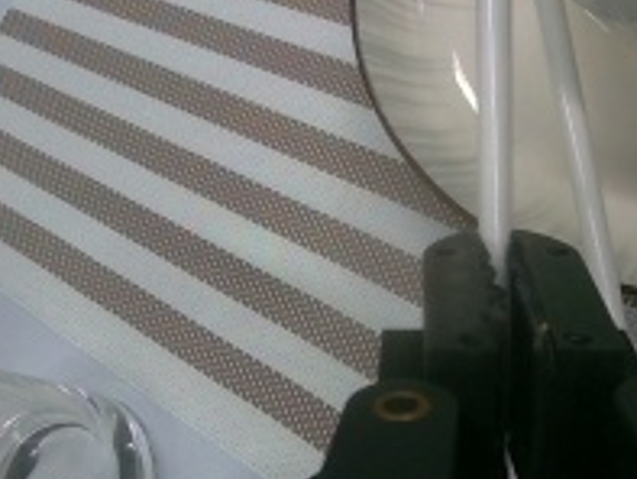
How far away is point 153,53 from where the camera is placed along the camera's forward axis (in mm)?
259

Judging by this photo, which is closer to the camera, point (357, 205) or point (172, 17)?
point (357, 205)

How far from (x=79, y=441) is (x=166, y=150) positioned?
0.094 m

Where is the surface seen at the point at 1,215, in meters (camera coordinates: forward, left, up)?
(0.270, 0.111, 0.009)

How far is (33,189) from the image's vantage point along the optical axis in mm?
266

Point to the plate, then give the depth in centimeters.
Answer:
(425, 30), 18.5 centimeters

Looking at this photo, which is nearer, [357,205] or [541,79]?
[541,79]

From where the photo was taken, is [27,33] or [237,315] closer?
[237,315]

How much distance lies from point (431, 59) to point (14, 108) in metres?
0.175

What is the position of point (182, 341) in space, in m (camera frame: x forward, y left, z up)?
(0.217, 0.039, -0.030)

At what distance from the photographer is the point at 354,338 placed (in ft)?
0.624

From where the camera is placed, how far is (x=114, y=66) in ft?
0.873

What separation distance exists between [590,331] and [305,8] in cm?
18.4

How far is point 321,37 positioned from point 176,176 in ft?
0.212

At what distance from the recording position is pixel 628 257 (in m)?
0.143

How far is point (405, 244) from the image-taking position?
0.191 metres

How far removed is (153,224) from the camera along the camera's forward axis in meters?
0.235

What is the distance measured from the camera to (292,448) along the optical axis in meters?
0.190

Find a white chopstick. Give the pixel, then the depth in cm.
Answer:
[489,46], 10.1 cm
